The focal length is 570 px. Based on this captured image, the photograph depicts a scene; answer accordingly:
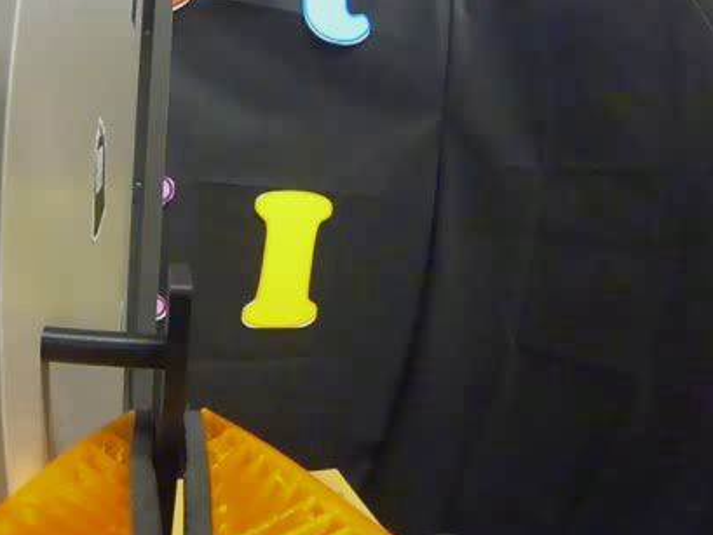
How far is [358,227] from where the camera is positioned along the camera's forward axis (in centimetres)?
107.4

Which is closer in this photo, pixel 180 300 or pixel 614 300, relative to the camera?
pixel 180 300

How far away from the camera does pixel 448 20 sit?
1094mm

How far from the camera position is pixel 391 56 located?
3.401 feet

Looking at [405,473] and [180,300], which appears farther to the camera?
[405,473]

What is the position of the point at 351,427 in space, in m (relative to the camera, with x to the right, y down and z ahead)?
(0.010, 0.384, 1.159)

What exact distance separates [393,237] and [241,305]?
0.33m

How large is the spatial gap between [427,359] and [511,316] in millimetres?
233

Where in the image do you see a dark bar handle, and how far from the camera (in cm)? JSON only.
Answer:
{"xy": [131, 349], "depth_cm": 11.9}

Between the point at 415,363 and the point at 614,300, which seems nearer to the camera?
the point at 614,300

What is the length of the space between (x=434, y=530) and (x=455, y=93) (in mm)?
1124

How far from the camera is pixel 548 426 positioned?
3.348 feet

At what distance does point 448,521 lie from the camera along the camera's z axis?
47.13 inches

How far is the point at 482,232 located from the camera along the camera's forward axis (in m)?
1.16

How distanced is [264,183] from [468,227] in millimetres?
459

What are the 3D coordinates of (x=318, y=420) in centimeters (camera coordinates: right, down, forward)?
(-5.9, 35.8, 112.6)

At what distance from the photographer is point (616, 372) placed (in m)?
0.90

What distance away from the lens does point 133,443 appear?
11.5 centimetres
